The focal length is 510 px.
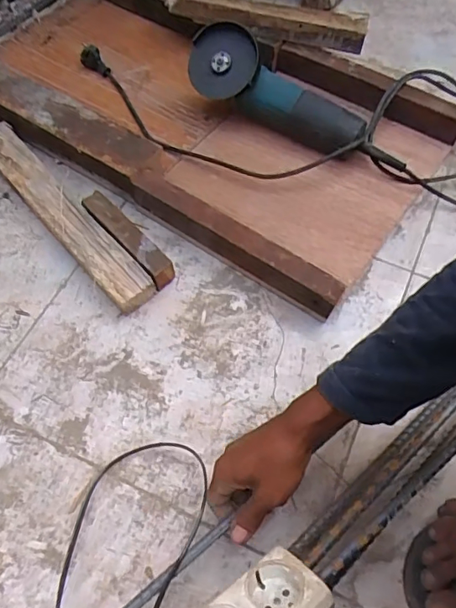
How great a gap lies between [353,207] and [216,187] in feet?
0.642

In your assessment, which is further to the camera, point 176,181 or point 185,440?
point 176,181

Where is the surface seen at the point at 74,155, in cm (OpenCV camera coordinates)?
(-21.7, -20.8, 71.2)

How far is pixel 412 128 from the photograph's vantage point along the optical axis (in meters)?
0.795

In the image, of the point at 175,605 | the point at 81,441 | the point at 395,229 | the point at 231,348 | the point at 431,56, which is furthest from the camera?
the point at 431,56

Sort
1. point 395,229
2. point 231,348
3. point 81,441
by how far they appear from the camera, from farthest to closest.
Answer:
1. point 395,229
2. point 231,348
3. point 81,441

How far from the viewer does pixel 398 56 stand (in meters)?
0.923

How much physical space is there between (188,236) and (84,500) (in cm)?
35.7

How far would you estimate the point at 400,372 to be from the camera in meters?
0.399

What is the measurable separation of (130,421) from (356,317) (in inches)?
12.01

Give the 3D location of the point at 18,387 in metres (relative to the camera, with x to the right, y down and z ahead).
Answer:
(-0.244, 0.097, 0.578)

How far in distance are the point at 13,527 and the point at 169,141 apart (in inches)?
22.25

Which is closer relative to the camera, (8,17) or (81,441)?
(81,441)

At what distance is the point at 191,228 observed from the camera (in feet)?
2.192

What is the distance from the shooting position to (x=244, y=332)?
24.79 inches

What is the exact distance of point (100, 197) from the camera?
67.4cm

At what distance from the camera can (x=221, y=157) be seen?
2.468 ft

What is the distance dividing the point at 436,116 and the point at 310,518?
24.15 inches

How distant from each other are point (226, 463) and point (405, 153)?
56.1cm

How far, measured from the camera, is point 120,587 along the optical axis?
0.480 meters

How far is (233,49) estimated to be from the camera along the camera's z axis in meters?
0.732

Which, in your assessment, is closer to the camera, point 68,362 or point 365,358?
point 365,358

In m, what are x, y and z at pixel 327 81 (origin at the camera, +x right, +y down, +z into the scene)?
(0.162, -0.362, 0.850)
